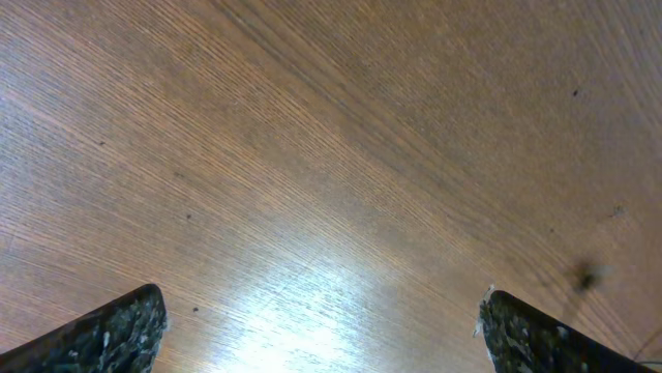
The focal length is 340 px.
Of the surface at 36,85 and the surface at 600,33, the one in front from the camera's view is the surface at 36,85.
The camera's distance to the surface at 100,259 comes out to 226 mm.
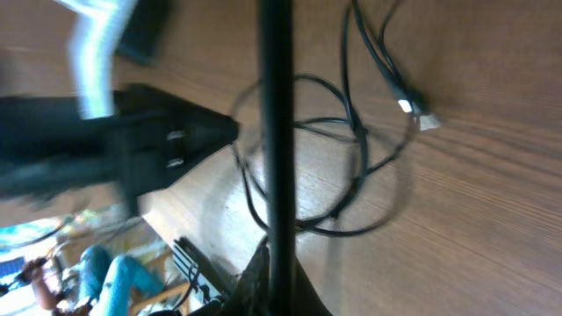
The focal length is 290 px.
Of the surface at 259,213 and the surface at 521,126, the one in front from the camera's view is the surface at 521,126.
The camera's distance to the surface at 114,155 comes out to 152 mm.
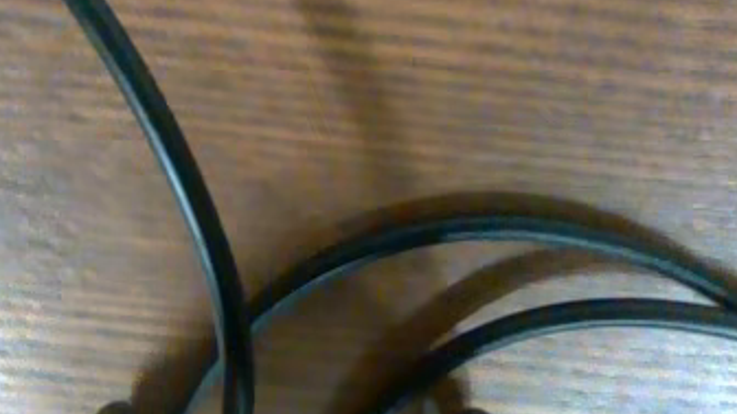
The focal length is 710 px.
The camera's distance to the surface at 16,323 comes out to 92 mm.
